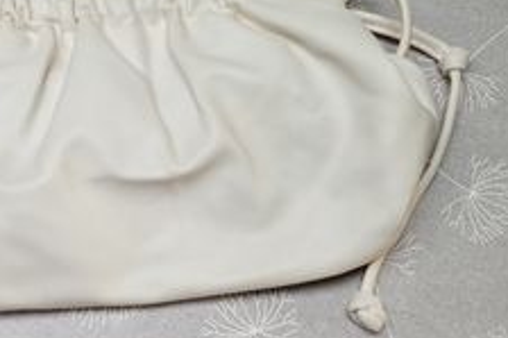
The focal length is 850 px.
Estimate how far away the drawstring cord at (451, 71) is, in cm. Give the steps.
Endpoints: (393, 21), (376, 335)
Physical size ≈ 14.9 cm
Size in the image = √((393 − 376)² + (335 − 21)²) = 314 px
Depth = focal length × physical size / size in the image = 850 × 14.9 / 314 = 40.3 cm
